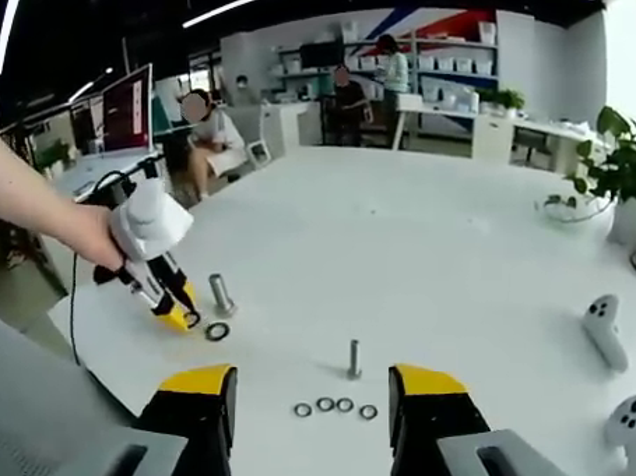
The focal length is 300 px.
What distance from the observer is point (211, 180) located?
2.323m

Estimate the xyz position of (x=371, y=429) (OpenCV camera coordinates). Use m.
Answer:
(0.055, 0.189, 0.246)

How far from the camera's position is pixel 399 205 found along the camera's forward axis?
0.687 meters

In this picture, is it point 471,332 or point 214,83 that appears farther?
point 214,83

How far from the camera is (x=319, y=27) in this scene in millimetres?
4782

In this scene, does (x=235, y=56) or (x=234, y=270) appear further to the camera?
(x=235, y=56)

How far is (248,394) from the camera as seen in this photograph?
0.291m

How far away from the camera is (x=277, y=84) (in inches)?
216.83

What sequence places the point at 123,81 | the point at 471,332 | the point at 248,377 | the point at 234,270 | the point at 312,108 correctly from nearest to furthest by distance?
1. the point at 248,377
2. the point at 471,332
3. the point at 234,270
4. the point at 123,81
5. the point at 312,108

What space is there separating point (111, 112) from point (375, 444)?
106.1 centimetres

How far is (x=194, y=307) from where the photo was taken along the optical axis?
1.385ft

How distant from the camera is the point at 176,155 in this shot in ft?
7.392

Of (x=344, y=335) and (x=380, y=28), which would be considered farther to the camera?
(x=380, y=28)

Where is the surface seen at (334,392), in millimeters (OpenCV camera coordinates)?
(20, 168, 289)

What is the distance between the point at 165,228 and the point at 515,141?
3.845 metres

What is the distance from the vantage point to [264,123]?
11.307ft

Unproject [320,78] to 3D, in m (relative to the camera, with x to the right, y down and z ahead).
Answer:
(0.073, -2.523, 4.212)

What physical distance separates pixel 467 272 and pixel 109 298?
2.096ft

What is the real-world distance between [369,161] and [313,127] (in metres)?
3.265

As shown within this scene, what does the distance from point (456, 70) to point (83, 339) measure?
217.95 inches

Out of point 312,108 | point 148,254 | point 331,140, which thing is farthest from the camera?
point 331,140

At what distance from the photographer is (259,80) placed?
559.2 cm

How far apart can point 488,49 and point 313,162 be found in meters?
4.960
